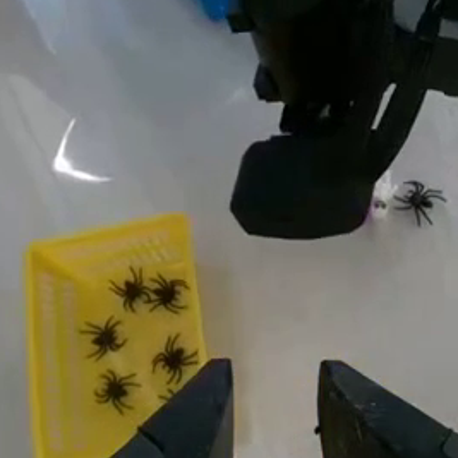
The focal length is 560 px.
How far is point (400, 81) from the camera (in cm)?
25.6
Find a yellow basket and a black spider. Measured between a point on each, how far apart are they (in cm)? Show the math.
Yellow basket: at (76, 265), depth ≈ 39.0 cm
Black spider: at (419, 198), depth ≈ 38.3 cm
Difference in the image plane ≈ 24.2 cm
Depth difference = 39.0 − 38.3 = 0.7 cm
Total distance = √(difference in the image plane² + depth difference²) = √(24.2² + 0.7²) = 24.2 cm
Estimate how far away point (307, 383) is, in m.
0.373
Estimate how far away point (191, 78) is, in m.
0.442
